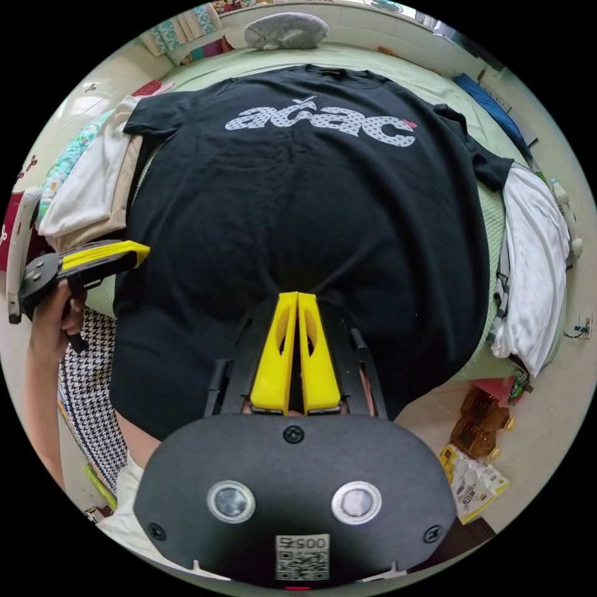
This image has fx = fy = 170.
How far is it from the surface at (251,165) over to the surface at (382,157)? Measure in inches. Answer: around 6.0 inches
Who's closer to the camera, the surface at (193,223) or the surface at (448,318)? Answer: the surface at (448,318)
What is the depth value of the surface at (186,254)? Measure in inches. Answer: around 6.3 inches
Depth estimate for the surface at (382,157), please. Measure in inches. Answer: around 5.6 inches
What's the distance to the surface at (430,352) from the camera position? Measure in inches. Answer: around 5.5 inches
